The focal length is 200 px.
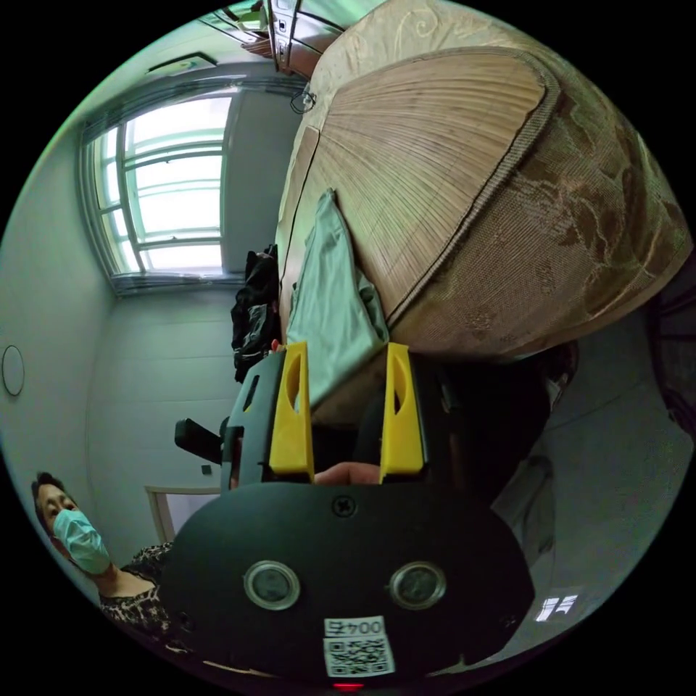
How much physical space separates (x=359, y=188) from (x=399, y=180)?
0.425ft

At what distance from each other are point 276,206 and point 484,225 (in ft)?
8.418

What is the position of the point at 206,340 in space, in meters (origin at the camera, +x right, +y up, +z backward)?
(-2.019, 0.186, -2.454)

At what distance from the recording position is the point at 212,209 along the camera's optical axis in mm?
1905

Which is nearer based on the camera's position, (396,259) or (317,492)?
(317,492)

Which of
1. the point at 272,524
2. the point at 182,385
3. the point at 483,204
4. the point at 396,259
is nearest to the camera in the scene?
the point at 272,524

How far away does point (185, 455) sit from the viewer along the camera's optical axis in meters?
1.737

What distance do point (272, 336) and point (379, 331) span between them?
1.154 m

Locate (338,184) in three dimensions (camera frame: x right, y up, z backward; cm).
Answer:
(-2.3, 37.5, -36.1)

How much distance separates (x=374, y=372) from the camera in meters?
0.290

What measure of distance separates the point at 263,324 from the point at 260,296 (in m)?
0.246

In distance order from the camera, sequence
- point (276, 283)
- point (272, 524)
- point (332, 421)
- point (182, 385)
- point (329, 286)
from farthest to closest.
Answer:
point (182, 385), point (276, 283), point (332, 421), point (329, 286), point (272, 524)

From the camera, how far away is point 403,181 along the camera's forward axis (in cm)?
17.7

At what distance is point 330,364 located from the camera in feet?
1.222

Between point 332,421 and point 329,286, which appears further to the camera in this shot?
point 332,421

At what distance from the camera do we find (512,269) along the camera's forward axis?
11.5cm

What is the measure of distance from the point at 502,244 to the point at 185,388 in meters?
3.009

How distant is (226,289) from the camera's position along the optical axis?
9.417ft

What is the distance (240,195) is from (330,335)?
2476 millimetres

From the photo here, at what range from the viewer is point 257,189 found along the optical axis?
165.7 cm

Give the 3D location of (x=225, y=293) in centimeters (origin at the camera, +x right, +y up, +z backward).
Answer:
(-200.8, 96.2, -285.3)

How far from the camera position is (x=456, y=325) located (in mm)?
188

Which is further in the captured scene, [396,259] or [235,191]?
[235,191]
